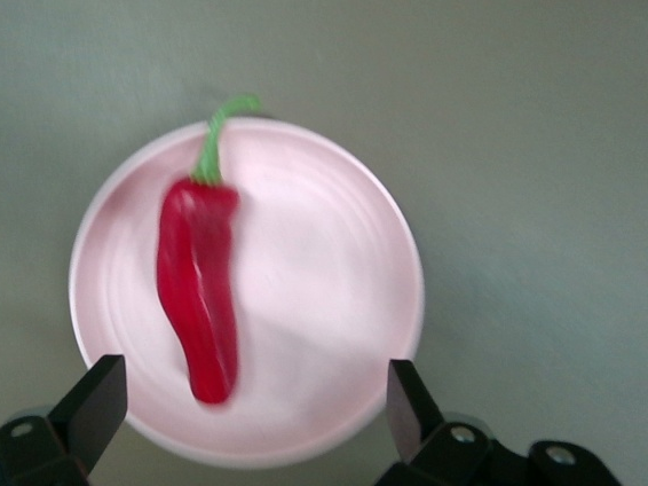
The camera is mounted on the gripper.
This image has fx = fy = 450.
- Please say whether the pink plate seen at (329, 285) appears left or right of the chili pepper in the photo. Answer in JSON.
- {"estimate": "right"}
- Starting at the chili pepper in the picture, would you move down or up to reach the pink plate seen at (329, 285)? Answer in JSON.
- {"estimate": "down"}
